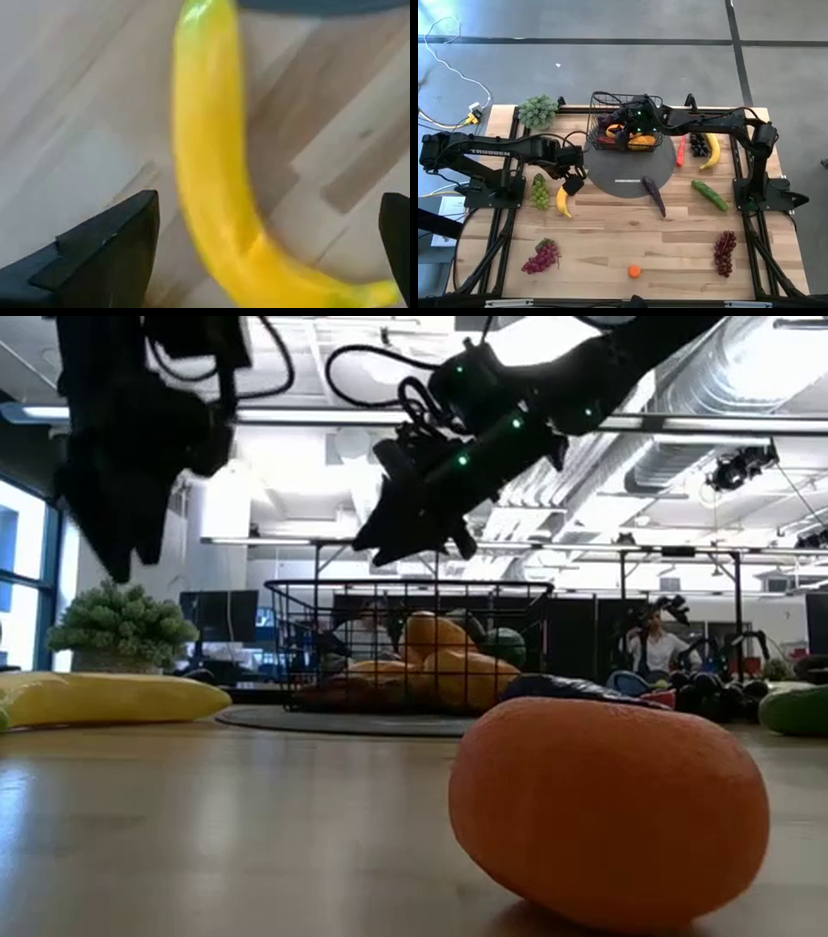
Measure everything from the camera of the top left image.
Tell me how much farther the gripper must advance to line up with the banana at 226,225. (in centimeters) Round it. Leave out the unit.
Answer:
7
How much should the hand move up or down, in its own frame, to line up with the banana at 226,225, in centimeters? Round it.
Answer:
down: 4
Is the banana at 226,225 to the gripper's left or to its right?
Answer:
left
